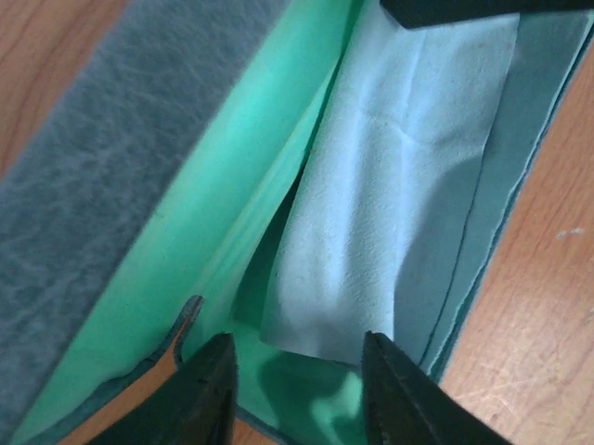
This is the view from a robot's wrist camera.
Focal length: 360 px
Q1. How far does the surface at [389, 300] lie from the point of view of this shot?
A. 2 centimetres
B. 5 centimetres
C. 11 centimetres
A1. C. 11 centimetres

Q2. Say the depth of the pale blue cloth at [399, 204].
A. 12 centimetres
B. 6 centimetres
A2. A. 12 centimetres

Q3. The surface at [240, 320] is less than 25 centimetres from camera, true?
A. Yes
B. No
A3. A. Yes

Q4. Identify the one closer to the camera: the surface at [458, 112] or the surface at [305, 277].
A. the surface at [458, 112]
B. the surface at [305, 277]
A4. B. the surface at [305, 277]

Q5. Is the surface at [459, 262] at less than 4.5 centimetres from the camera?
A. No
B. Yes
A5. A. No

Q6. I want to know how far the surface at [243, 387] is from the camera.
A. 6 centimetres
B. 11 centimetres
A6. B. 11 centimetres

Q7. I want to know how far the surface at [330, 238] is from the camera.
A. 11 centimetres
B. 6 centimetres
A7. A. 11 centimetres

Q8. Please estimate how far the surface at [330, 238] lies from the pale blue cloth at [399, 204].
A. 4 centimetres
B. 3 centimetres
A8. B. 3 centimetres

